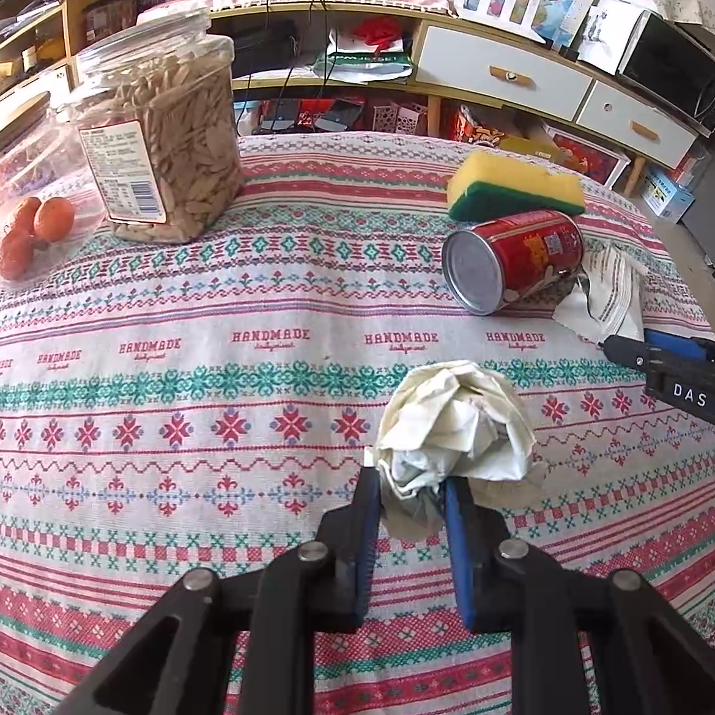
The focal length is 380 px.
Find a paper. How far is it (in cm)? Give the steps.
Position in the image: (452, 418)
Edges: (376, 467), (528, 419)
Span in the image = √((528 − 376)² + (467 − 419)²) = 159 px
Real span ≈ 4.9 cm
Depth = focal length × real span / span in the image = 380 × 4.9 / 159 = 11.7 cm
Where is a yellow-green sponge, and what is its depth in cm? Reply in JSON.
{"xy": [490, 186], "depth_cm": 20.6}
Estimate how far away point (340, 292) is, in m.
0.209
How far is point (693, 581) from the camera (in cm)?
16.2
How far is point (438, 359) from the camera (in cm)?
20.1
